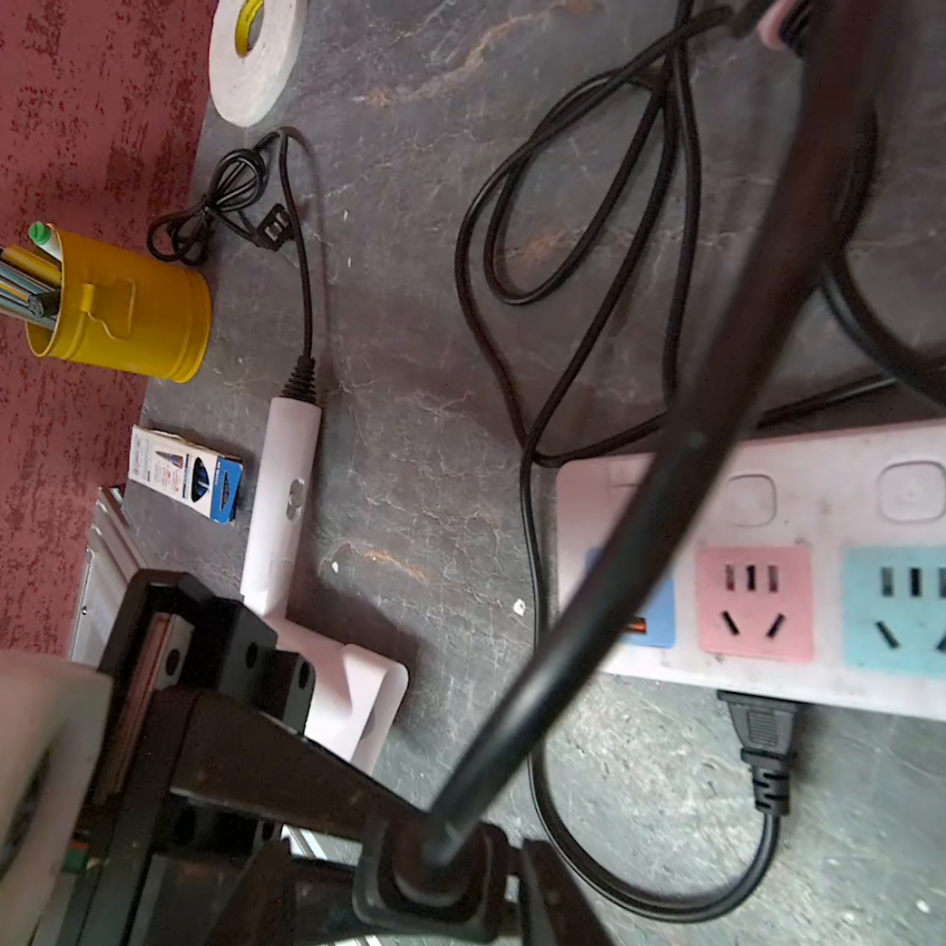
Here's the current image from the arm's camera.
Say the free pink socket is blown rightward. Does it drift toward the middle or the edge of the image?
The edge
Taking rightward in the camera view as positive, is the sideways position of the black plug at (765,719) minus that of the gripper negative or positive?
Positive
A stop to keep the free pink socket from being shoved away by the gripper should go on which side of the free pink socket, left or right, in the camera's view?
Right
